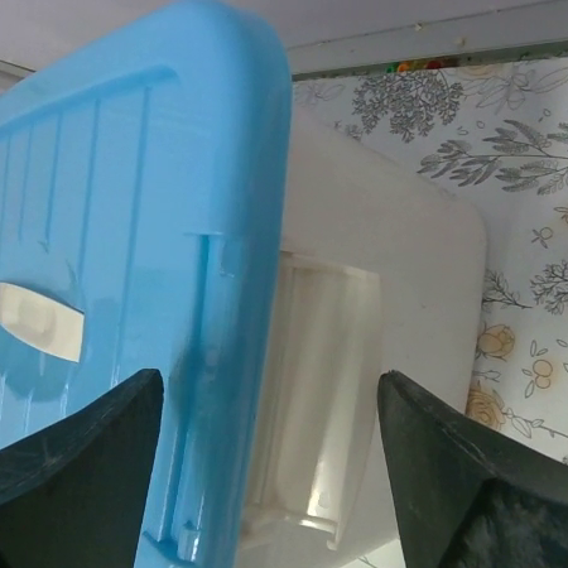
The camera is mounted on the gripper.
**What's the horizontal offset of the blue lid located at [124, 158] from the tool tip in this view?
[A] 5cm to the right [B] 5cm to the left**
[B]

**Distance from the jaw tips to the blue lid located at [124, 158] along the approach axis?
[A] 8cm [B] 4cm [C] 16cm**
[A]

